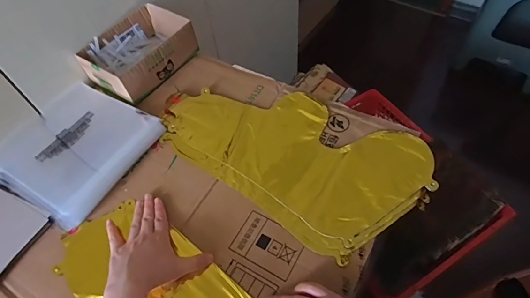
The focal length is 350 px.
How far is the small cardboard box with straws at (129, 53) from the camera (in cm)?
67.9
